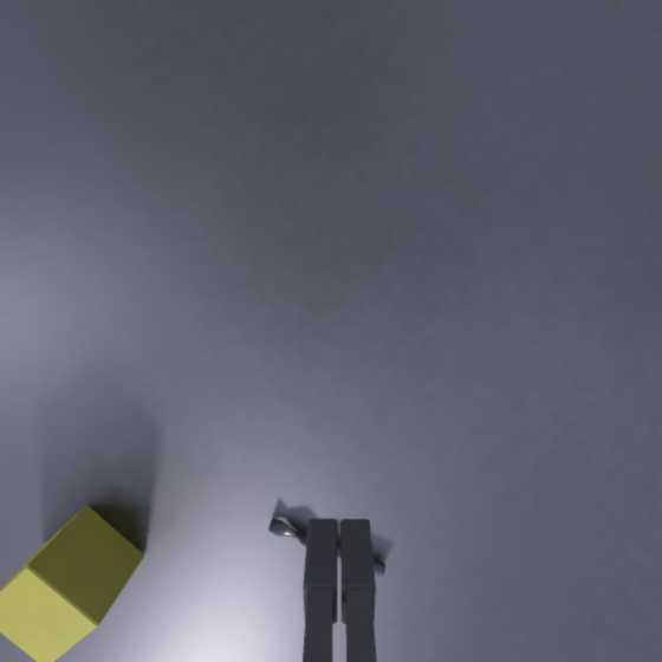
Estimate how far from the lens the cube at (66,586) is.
198mm
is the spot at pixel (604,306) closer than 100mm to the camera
no
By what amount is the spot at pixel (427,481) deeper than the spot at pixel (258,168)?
32mm
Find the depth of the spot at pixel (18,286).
205mm
